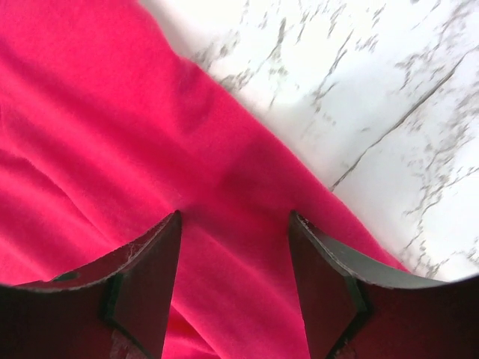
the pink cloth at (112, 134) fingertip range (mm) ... 72
